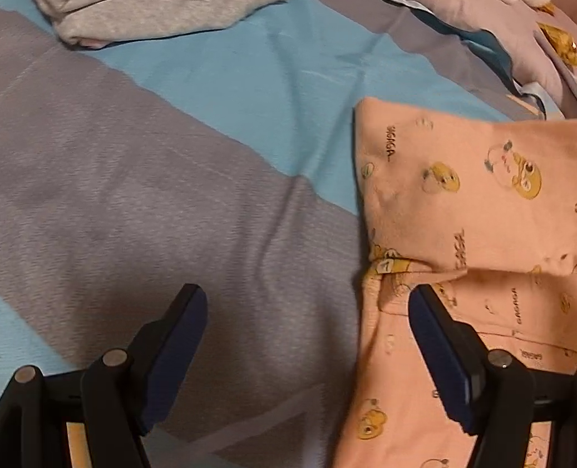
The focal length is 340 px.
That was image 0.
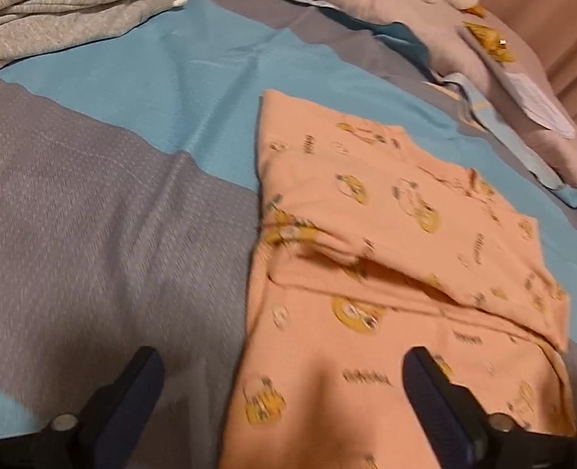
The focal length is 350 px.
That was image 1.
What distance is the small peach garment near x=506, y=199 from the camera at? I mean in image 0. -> The image puts the small peach garment near x=506, y=199 at a depth of 18 centimeters.
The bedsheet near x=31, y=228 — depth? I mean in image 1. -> The distance from the camera to the bedsheet near x=31, y=228 is 14 centimeters.
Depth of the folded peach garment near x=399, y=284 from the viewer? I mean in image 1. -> The folded peach garment near x=399, y=284 has a depth from the camera of 22 centimeters.
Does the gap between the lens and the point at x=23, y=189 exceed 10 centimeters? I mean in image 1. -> Yes
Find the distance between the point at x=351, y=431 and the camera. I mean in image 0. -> From the look of it, the point at x=351, y=431 is 15 centimeters from the camera.
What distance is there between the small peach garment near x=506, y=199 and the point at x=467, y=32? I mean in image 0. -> Taking depth into account, the small peach garment near x=506, y=199 and the point at x=467, y=32 are 37 centimeters apart.
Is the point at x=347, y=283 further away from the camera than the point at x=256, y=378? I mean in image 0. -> Yes
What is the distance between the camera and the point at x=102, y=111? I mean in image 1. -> The point at x=102, y=111 appears at a camera distance of 20 centimeters.
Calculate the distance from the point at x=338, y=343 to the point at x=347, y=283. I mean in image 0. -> From the point at x=338, y=343 to the point at x=347, y=283 it is 4 centimeters.
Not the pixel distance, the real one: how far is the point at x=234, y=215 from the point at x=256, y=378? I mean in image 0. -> A string stretched from the point at x=234, y=215 to the point at x=256, y=378 would measure 9 centimeters.
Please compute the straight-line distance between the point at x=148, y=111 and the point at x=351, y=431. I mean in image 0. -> distance from the point at x=148, y=111 to the point at x=351, y=431 is roughly 23 centimeters
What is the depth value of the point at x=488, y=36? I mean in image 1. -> The range from the camera to the point at x=488, y=36 is 61 centimeters.
